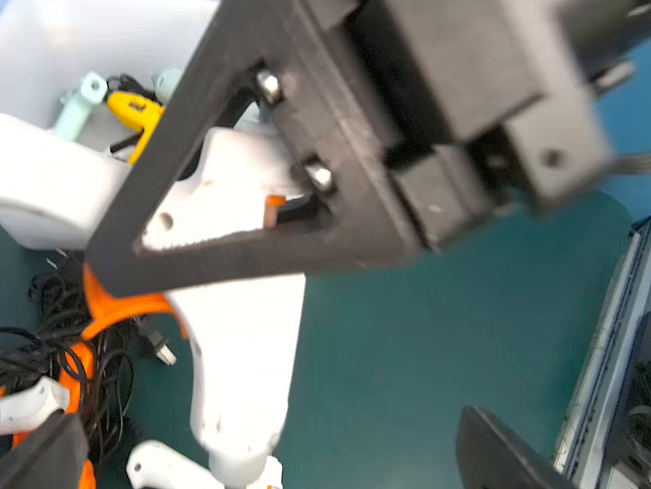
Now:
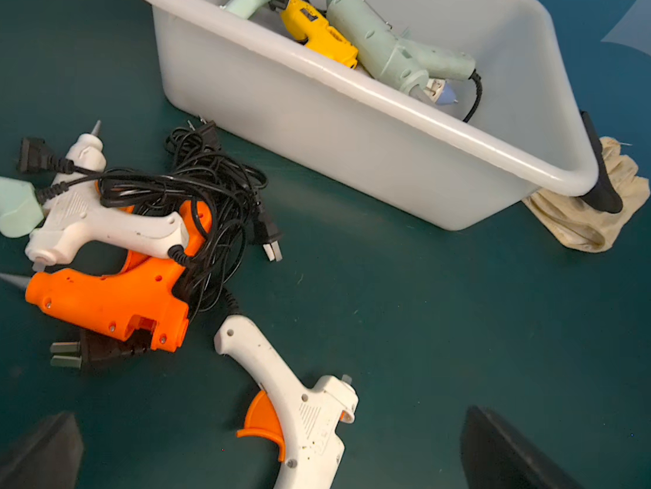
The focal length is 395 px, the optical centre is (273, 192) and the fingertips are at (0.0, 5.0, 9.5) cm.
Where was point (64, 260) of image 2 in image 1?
out of view
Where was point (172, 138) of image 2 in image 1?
[32, 287]
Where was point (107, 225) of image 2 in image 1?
out of view
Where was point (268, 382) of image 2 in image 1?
out of view
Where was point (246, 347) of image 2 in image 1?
[158, 474]
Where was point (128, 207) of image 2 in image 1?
out of view
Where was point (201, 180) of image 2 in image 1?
[71, 324]
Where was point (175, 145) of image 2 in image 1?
[37, 294]
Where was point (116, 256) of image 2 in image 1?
[5, 439]
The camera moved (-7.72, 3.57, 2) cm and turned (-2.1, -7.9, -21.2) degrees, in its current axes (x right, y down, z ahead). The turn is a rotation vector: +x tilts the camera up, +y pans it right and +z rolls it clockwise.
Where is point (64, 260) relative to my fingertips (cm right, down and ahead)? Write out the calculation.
In image 1: out of view, so can't triangulate
Depth by eye ~ 25.3 cm
Right of the camera ~ -13.4 cm
Down from the camera ~ 4.0 cm
From the fingertips = (right, down, depth) - fingertips = (-13.4, 4.0, 25.3) - (0.0, 5.0, 9.5) = (-13.4, -1.0, 15.8) cm
Between the fingers? no
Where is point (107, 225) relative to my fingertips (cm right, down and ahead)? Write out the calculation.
In image 1: out of view, so can't triangulate
Depth by eye ~ 25.9 cm
Right of the camera ~ -10.9 cm
Down from the camera ~ 2.0 cm
From the fingertips = (right, down, depth) - fingertips = (-10.9, 2.0, 25.9) - (0.0, 5.0, 9.5) = (-10.9, -3.0, 16.4) cm
Between the fingers? no
